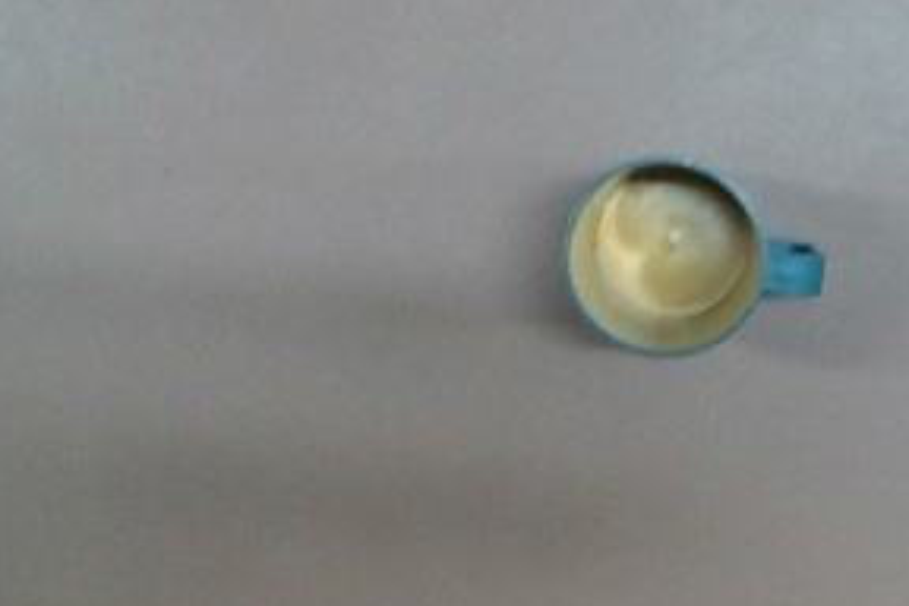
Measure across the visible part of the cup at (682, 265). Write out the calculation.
Actual size ≈ 9.1 cm
Edge pixels: (619, 343), (743, 192)
Size in pixels = √((743 - 619)² + (343 - 192)²) = 195 px
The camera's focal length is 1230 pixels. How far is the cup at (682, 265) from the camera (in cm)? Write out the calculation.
Distance from the camera = focal length · actual size / size in pixels = 1230 · 9.1 / 195 = 57.4 cm
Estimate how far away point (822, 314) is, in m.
0.584
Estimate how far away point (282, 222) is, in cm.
59.9
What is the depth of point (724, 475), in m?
0.603
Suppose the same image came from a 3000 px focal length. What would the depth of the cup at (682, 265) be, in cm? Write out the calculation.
Distance from the camera = focal length · actual size / size in pixels = 3000 · 9.1 / 195 = 140.0 cm
